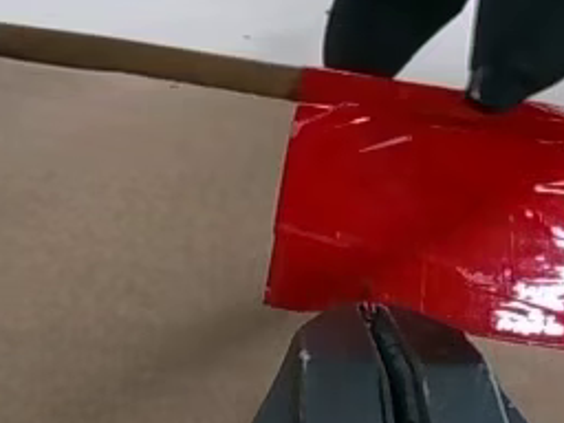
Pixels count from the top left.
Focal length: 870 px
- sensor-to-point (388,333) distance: 8.8 cm
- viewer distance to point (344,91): 13.4 cm
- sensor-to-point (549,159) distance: 12.8 cm
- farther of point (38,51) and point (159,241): point (38,51)
